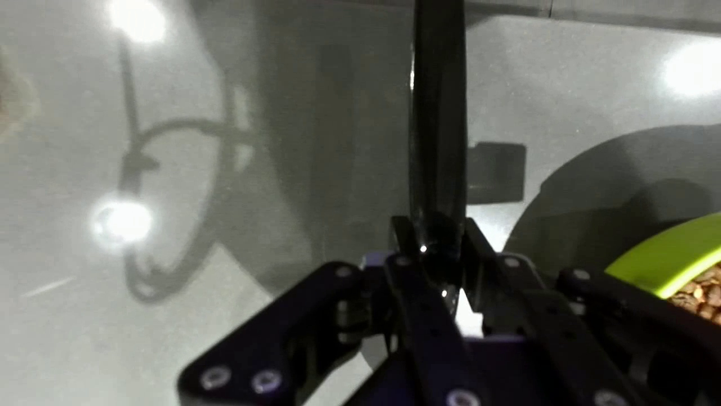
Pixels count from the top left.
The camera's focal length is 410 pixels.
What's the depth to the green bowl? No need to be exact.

0.17 metres

